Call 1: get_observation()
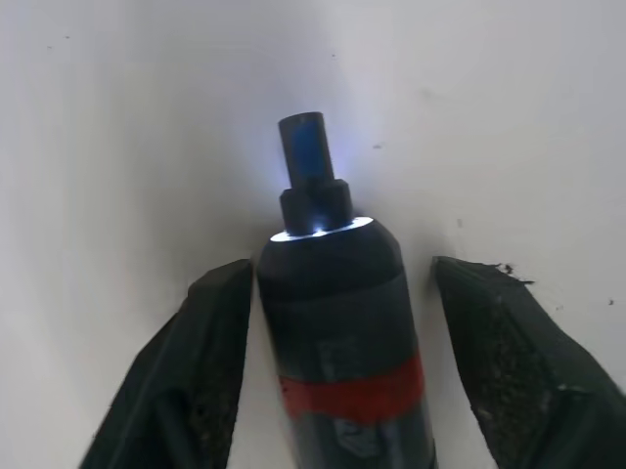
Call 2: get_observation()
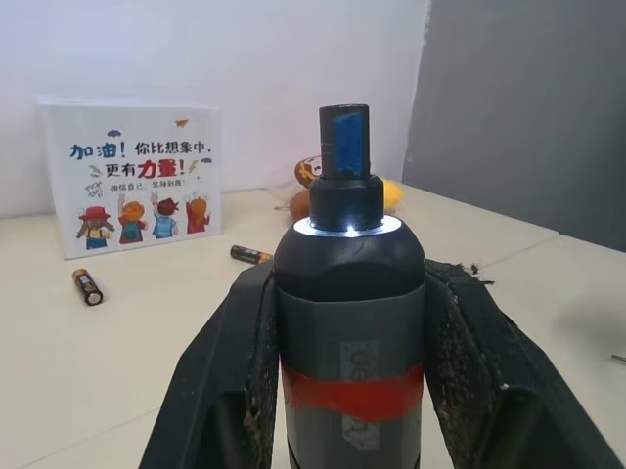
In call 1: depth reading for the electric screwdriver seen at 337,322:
82 mm
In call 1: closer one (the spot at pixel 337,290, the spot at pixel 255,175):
the spot at pixel 337,290
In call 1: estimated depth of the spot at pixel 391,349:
84 mm
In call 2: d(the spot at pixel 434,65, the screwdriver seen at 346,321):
876 mm
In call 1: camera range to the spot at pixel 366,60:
99 mm
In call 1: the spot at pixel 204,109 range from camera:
102 mm
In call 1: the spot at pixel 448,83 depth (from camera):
99 mm
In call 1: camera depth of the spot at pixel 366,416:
83 mm
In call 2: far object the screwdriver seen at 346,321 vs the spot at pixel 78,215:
the spot at pixel 78,215
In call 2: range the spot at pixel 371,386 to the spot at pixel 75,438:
202 mm
